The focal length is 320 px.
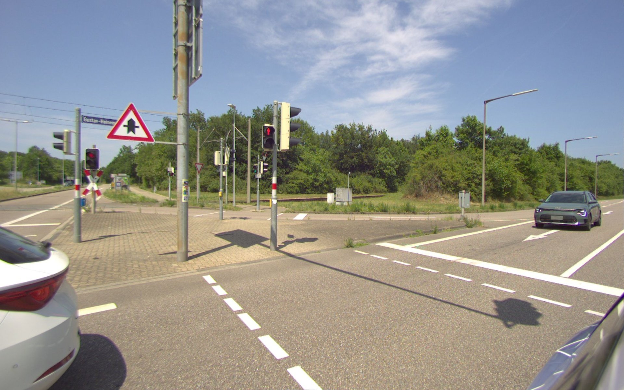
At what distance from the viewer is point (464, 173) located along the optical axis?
3306 cm

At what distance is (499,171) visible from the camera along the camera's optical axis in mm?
33942

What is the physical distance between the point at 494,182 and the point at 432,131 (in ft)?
37.8

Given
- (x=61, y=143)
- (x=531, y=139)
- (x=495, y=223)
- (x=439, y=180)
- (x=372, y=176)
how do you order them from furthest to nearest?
(x=372, y=176), (x=531, y=139), (x=439, y=180), (x=495, y=223), (x=61, y=143)

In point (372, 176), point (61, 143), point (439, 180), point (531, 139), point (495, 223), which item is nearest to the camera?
point (61, 143)

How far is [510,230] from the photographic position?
482 inches

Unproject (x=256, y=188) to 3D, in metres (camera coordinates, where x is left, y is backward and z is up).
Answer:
(7.27, -46.20, 0.40)

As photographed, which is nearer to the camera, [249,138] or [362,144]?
[249,138]

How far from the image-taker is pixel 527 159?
41.1 meters

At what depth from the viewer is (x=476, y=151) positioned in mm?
39147

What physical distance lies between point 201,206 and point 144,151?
177ft

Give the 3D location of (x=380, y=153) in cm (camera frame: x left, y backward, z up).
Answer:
(-1505, -6658, 752)

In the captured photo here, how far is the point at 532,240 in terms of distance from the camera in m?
9.93

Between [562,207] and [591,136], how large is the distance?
4252 cm

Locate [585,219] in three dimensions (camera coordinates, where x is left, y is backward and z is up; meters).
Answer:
(-10.78, -12.52, -1.06)

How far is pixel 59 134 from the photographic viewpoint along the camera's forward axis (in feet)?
27.3

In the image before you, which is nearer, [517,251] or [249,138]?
[517,251]

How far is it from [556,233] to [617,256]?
168 inches

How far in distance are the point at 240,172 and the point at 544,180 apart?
40470 millimetres

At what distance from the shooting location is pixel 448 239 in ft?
32.9

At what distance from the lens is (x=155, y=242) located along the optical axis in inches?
344

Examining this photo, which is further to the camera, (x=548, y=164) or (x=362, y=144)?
(x=362, y=144)

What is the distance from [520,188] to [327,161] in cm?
3026
